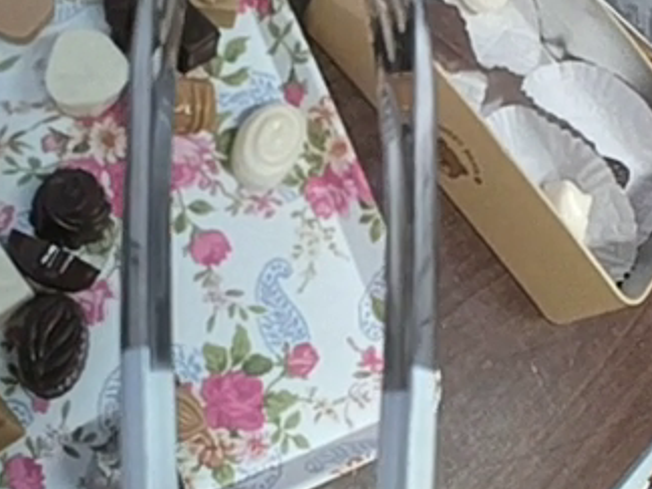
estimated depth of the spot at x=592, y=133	13.2 inches
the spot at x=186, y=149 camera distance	10.1 inches
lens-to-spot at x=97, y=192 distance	9.0 inches
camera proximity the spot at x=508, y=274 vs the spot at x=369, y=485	the spot at x=369, y=485
